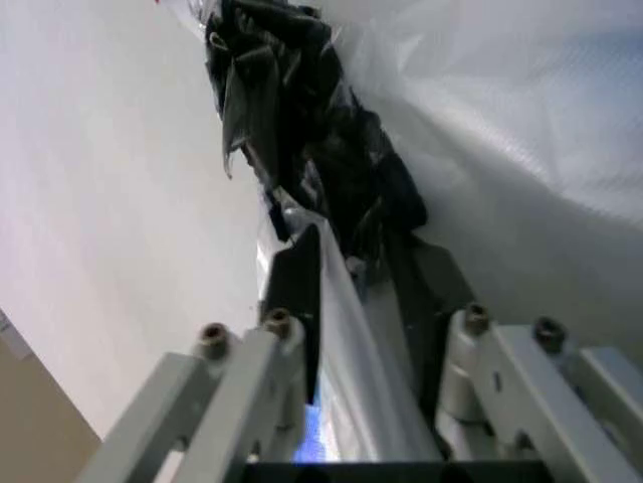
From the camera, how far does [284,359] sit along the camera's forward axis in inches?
3.42

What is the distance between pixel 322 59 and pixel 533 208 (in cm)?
8.6

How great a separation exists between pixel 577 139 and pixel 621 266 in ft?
0.105

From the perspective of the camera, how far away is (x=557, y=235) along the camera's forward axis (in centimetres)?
10.8

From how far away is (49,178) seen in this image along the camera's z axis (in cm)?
35.7

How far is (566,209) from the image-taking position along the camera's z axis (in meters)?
0.104

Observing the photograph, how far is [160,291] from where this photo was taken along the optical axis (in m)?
0.321

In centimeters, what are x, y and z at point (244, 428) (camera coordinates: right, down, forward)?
(-1.5, 2.7, 6.5)

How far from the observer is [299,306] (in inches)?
3.91

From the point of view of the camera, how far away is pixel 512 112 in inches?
4.55

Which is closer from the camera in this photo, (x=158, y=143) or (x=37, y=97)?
(x=158, y=143)

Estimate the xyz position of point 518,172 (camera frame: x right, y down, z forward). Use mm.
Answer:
(69, -19, 112)

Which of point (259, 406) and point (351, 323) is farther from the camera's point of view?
point (351, 323)

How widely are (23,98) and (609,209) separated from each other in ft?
1.475

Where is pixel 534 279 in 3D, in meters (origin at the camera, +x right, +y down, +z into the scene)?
(0.077, 0.009, 0.115)

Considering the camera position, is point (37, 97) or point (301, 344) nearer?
point (301, 344)

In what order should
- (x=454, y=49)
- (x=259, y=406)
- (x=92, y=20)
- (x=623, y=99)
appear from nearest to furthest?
(x=259, y=406) → (x=623, y=99) → (x=454, y=49) → (x=92, y=20)

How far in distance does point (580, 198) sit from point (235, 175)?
17.6cm

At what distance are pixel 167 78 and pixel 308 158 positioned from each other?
138 mm

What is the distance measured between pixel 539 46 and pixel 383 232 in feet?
0.234

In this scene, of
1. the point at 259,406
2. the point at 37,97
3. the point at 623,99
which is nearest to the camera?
the point at 259,406

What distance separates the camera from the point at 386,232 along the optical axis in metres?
0.129

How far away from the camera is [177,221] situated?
264 millimetres
